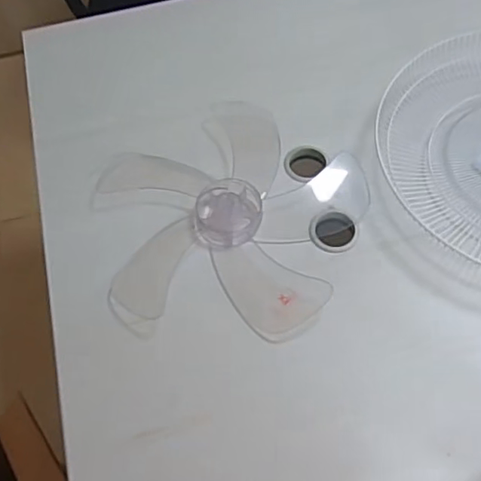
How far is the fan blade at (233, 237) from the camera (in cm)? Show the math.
Edges: (97, 192), (368, 192)
Physical size ≈ 38.0 cm
Apparent size = 368 - 97 = 271 px
Focal length ≈ 580 px
Distance = focal length * physical size / apparent size = 580 * 38.0 / 271 = 81.3 cm
